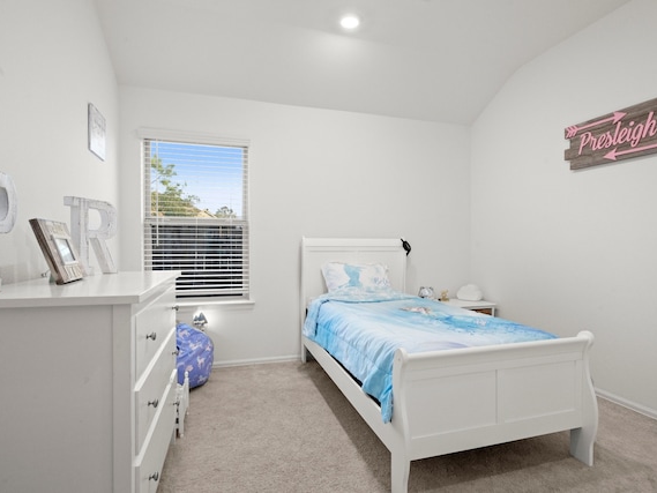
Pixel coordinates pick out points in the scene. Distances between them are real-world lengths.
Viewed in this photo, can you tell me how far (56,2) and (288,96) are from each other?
189 centimetres

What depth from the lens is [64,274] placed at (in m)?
1.38

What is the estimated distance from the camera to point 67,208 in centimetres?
206

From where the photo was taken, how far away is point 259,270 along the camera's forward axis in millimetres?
3537

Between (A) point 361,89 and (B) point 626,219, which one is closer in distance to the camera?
(B) point 626,219

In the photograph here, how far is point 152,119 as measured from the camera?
3280 mm

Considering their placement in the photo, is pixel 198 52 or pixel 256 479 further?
pixel 198 52

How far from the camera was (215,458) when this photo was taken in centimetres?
197

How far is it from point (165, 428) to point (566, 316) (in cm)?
294

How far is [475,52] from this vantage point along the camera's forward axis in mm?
3275

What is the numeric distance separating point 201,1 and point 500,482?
3.29 meters

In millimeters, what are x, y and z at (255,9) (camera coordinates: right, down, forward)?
(-508, -1660, 2725)

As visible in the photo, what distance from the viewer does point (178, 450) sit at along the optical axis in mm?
2047

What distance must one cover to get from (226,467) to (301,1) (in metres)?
2.87

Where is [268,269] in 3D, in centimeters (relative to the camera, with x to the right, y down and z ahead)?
(-55, 21, 356)

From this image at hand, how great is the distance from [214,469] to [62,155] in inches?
67.9

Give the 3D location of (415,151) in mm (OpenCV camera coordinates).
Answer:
(907, -989, 4017)

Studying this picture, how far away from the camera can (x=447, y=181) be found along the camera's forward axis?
413 cm

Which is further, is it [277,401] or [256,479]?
[277,401]

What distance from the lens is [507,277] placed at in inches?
144

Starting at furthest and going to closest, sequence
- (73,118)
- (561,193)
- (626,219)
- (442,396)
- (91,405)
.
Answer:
1. (561,193)
2. (626,219)
3. (73,118)
4. (442,396)
5. (91,405)

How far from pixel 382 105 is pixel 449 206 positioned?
128cm

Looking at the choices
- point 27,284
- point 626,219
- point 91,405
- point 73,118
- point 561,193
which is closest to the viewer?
point 91,405
